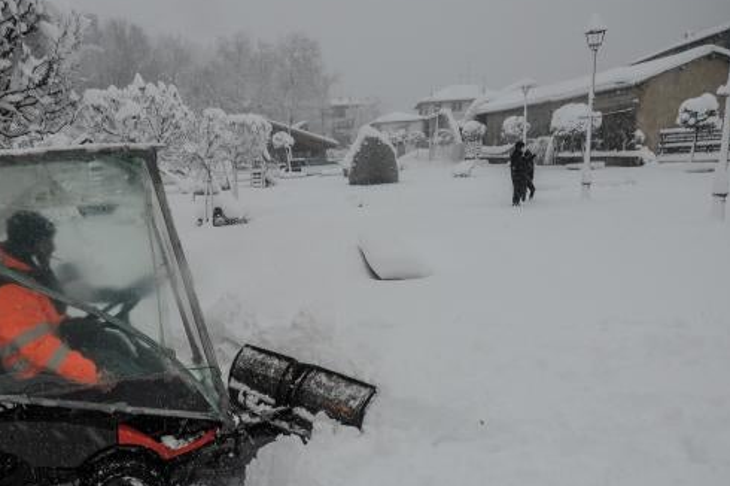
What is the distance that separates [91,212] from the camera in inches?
110

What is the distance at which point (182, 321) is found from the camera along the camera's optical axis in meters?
3.07

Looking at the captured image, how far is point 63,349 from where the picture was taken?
2.64m

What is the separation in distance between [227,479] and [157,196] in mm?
2074

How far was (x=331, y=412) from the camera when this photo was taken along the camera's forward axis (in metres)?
3.47

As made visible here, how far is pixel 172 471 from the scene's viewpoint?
2.99 metres

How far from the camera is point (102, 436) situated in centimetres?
273

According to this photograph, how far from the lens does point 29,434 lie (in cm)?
259

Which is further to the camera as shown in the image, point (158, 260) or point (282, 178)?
point (282, 178)

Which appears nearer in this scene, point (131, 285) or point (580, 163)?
point (131, 285)

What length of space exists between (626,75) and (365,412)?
30.6 metres

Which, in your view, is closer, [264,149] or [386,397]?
[386,397]

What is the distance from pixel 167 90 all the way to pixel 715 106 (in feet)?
75.9

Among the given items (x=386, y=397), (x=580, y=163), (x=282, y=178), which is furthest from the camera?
(x=282, y=178)

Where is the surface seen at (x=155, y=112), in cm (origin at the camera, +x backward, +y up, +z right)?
(-2015, 508, -831)

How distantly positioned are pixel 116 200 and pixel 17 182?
0.51 meters

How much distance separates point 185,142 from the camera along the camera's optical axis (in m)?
20.1

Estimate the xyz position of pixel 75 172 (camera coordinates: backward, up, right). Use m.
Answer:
(-2.67, 0.38, -1.57)

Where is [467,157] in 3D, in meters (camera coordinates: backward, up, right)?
(-37.38, 5.62, 6.63)

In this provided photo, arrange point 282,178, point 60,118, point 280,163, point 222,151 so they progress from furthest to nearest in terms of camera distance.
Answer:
point 280,163 > point 282,178 > point 222,151 > point 60,118

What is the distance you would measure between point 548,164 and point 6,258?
2938cm

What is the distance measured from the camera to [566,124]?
28.3 metres

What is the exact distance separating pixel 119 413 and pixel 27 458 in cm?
56
